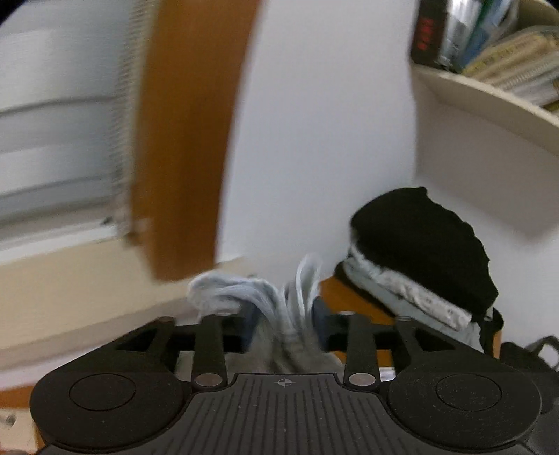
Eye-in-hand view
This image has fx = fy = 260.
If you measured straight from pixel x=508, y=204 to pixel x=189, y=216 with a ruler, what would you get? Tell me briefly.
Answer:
699 mm or so.
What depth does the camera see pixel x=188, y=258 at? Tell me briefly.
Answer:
252 mm or so.
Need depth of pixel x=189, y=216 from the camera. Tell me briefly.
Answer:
232 mm.
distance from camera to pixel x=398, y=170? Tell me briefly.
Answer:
533 mm, roughly.
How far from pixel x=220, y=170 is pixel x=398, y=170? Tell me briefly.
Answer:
I get 444 mm.
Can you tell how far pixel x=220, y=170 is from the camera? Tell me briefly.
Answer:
229 mm, roughly.
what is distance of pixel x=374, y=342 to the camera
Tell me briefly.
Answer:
It's roughly 77 mm from the lens.
